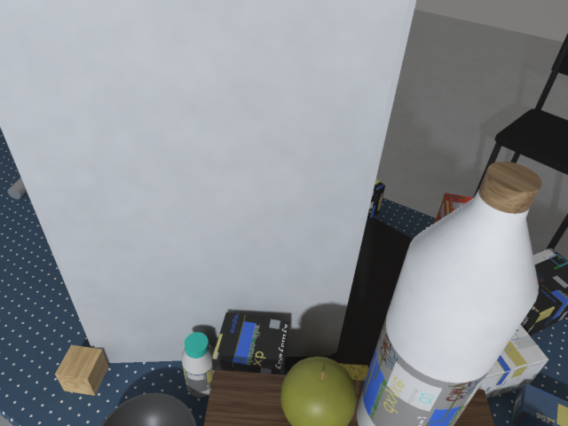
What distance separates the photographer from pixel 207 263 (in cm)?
53.1

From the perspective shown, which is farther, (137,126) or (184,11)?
(137,126)

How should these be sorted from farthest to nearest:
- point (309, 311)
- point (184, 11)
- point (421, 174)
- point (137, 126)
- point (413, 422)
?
1. point (421, 174)
2. point (309, 311)
3. point (137, 126)
4. point (413, 422)
5. point (184, 11)

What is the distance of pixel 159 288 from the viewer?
55.5 centimetres

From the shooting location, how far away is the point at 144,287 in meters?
0.552

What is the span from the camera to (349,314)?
740 mm

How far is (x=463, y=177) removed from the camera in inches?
99.21

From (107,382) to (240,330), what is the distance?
0.224 m

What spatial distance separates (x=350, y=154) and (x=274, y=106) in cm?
9.1

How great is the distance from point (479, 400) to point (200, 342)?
33.0cm

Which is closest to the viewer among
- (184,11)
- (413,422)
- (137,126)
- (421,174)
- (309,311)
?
(184,11)

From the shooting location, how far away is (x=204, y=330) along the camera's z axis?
618 millimetres

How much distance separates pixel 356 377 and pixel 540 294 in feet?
1.080

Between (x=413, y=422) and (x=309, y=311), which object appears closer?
(x=413, y=422)

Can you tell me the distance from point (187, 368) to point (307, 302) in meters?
0.175

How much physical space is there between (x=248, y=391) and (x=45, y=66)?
1.196ft

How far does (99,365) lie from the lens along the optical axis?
0.622 metres

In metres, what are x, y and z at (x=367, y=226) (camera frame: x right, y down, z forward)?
(0.167, 0.027, 0.903)

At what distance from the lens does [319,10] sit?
35.2 cm

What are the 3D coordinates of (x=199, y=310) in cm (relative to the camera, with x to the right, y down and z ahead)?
(-11.0, 12.6, 58.8)

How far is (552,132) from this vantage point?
2.013 meters

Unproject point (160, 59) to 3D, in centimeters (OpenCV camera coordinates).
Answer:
(-10.1, -12.4, 36.9)

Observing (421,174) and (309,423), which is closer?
(309,423)
